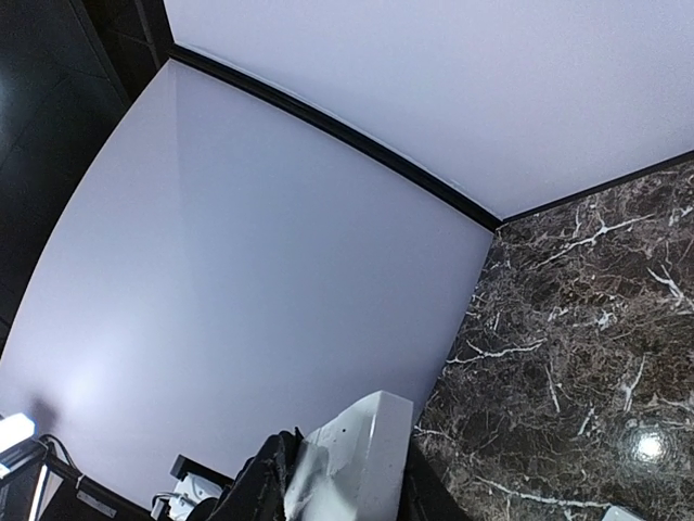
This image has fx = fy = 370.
- Find the distance between the point at (129, 271) and the camera. I need it in cm. Digits only.
= 71.3
- Find the distance between the point at (265, 496) and the camera. I need it in cm. Digits only.
= 6.7
- Find the distance between the point at (342, 480) and the camera. I need it in cm. Digits only.
= 7.7
- Find the distance between the point at (84, 113) and the camera. I need it in cm. Digits only.
= 249.0
- Find the distance between the point at (283, 389) and the camera. I need it in cm. Digits only.
= 75.4
- Find the distance between the point at (406, 110) and the camera. I need it in cm. Digits only.
= 68.8
